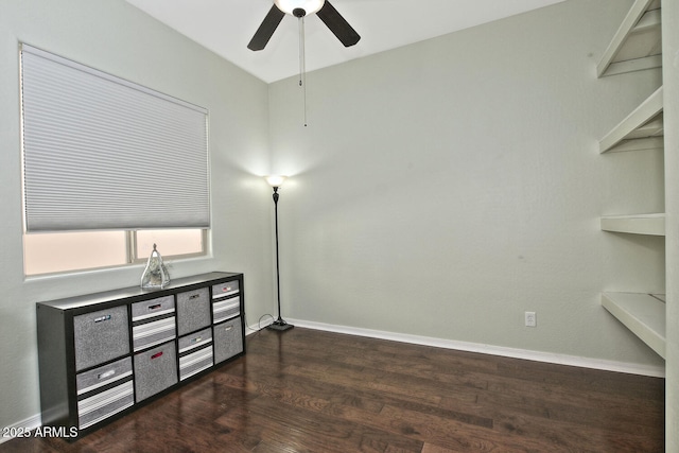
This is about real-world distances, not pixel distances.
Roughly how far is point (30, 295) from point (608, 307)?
12.6 feet

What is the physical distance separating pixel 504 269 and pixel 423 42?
7.27ft

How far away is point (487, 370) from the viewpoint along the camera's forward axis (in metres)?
2.61

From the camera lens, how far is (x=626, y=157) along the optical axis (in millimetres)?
2461

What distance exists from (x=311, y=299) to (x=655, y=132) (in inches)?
126

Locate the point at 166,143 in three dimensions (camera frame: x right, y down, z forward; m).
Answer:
(-1.46, -0.70, 2.82)

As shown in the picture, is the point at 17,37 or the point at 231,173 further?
the point at 231,173

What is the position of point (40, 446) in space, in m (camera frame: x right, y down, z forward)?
(-1.65, 1.21, 1.85)

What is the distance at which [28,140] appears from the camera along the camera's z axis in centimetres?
202

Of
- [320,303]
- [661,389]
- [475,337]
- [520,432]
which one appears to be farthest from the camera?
[320,303]

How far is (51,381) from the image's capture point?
1.96 m

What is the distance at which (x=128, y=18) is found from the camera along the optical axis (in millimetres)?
2541

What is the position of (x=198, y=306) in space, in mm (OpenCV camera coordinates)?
(-1111, 629, 2643)

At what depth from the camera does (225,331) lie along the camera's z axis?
286cm

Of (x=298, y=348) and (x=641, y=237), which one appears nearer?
(x=641, y=237)

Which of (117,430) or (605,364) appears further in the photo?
(605,364)

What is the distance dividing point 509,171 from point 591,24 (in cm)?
120

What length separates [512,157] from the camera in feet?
9.26

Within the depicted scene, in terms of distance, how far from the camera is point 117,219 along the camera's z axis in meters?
2.46

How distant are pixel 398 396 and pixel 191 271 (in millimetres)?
2028

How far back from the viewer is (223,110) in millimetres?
3383

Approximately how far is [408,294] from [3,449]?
2949 mm

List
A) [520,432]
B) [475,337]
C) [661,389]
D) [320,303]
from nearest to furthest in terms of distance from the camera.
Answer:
[520,432]
[661,389]
[475,337]
[320,303]
